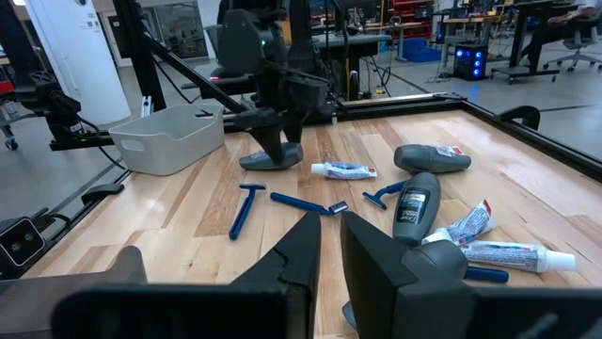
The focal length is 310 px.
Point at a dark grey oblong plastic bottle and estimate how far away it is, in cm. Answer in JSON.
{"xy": [419, 158], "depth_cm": 45.0}
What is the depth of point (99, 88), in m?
4.132
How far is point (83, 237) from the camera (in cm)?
40.6
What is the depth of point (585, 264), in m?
0.286
